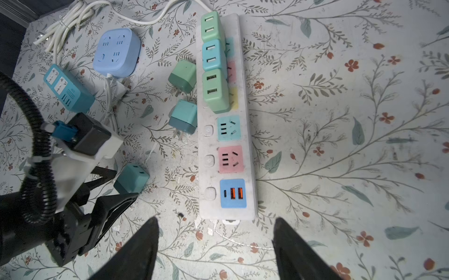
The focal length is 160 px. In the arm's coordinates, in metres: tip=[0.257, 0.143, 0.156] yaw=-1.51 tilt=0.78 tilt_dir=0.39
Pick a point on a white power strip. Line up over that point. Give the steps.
White power strip: at (228, 198)
Spot straight below the gripper: (242, 201)
Error right in the image ≈ -0.018 m
Error up in the image ≈ 0.002 m
Image right, in the arm's axes = (cos(yaw), sin(yaw)) = (cos(-1.51), sin(-1.51)) = (0.061, -0.998)
Image up, in the arm's axes = (-sin(yaw), cos(yaw)) = (0.998, 0.061)
Move = error right * image right + error up * image up = -0.018 * (0.061, -0.998) + 0.002 * (0.998, 0.061) = (0.001, 0.018) m
New position = tip + move = (0.257, 0.143) + (0.001, 0.018) = (0.258, 0.161) m
Length of the move = sqrt(0.001^2 + 0.018^2) = 0.018 m
Lined up to begin with (within 0.02 m)? 0.018 < 0.02, so yes
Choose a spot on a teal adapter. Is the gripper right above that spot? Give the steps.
Teal adapter: at (133, 178)
Spot straight below the gripper: (242, 201)
Error right in the image ≈ -0.181 m
Error up in the image ≈ 0.029 m
Image right, in the arm's axes = (cos(yaw), sin(yaw)) = (cos(-1.51), sin(-1.51)) = (0.061, -0.998)
Image up, in the arm's axes = (-sin(yaw), cos(yaw)) = (0.998, 0.061)
Move = error right * image right + error up * image up = -0.181 * (0.061, -0.998) + 0.029 * (0.998, 0.061) = (0.018, 0.182) m
New position = tip + move = (0.257, 0.143) + (0.018, 0.182) = (0.275, 0.325) m
Length of the move = sqrt(0.018^2 + 0.182^2) = 0.183 m
Lined up (within 0.02 m)? 0.183 >= 0.02, so no
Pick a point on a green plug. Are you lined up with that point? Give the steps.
Green plug: at (183, 76)
Spot straight below the gripper: (242, 201)
Error right in the image ≈ -0.092 m
Error up in the image ≈ 0.189 m
Image right, in the arm's axes = (cos(yaw), sin(yaw)) = (cos(-1.51), sin(-1.51)) = (0.061, -0.998)
Image up, in the arm's axes = (-sin(yaw), cos(yaw)) = (0.998, 0.061)
Move = error right * image right + error up * image up = -0.092 * (0.061, -0.998) + 0.189 * (0.998, 0.061) = (0.183, 0.103) m
New position = tip + move = (0.257, 0.143) + (0.183, 0.103) = (0.440, 0.246) m
Length of the move = sqrt(0.183^2 + 0.103^2) = 0.210 m
Lined up (within 0.02 m)? 0.210 >= 0.02, so no
